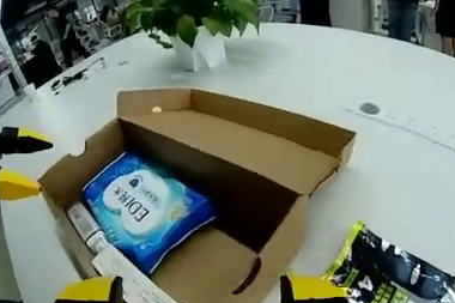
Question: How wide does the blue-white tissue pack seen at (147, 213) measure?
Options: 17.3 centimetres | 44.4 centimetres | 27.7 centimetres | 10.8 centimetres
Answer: 10.8 centimetres

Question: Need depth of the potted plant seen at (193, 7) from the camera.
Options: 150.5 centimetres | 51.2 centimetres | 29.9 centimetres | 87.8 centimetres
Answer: 51.2 centimetres

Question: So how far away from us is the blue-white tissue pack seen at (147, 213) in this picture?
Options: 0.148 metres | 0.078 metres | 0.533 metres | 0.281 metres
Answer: 0.281 metres

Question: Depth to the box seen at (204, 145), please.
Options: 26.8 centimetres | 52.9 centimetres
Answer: 26.8 centimetres

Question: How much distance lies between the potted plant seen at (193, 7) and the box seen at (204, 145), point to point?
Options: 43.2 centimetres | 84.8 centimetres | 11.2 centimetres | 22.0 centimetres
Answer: 43.2 centimetres

